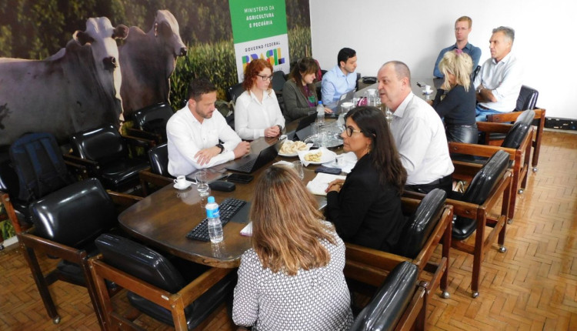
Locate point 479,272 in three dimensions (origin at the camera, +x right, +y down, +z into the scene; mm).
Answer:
(1190, 668, 2609)

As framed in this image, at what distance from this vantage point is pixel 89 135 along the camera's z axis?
390cm

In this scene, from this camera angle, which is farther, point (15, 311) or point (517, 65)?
point (517, 65)

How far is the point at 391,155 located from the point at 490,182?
0.75 metres

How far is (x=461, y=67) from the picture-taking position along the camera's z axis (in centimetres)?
332

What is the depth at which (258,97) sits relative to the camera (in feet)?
12.6

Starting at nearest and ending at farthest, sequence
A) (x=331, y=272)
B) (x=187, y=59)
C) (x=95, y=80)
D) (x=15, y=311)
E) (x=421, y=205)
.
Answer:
(x=331, y=272)
(x=421, y=205)
(x=15, y=311)
(x=95, y=80)
(x=187, y=59)

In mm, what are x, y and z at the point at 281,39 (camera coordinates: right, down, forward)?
(-115, -1985, 6613)

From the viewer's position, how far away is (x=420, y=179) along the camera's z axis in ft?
9.04

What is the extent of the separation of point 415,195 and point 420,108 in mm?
565

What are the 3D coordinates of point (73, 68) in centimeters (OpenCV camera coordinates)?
(-208, -94, 406)

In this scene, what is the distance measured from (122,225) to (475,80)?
443 cm

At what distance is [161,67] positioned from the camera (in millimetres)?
4941

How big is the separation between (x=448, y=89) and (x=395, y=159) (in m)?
1.84

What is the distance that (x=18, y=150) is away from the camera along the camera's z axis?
3.42m

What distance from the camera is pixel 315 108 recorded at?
428cm

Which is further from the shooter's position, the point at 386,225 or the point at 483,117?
the point at 483,117

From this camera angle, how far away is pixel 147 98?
4.86 meters

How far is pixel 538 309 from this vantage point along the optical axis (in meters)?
2.54

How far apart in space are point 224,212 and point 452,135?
7.68 feet

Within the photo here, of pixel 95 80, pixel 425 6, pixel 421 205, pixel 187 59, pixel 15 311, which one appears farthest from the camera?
pixel 425 6

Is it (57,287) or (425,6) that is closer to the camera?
(57,287)

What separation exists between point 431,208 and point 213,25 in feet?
14.2
